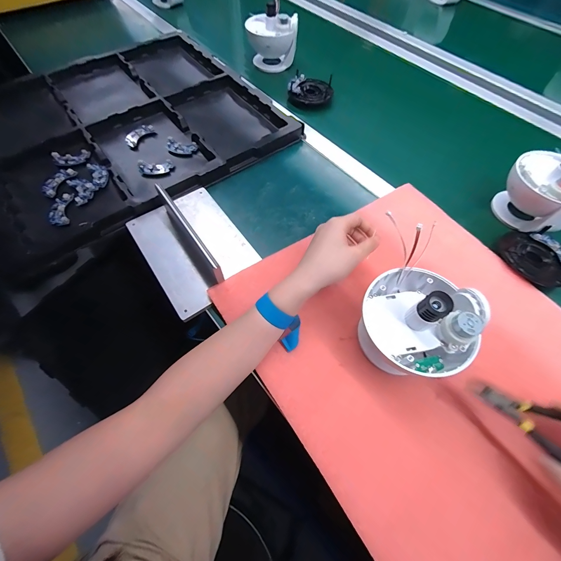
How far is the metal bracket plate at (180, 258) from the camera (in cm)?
39.7
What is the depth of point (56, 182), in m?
0.466
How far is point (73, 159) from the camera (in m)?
0.498
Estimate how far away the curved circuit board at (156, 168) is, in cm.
49.8
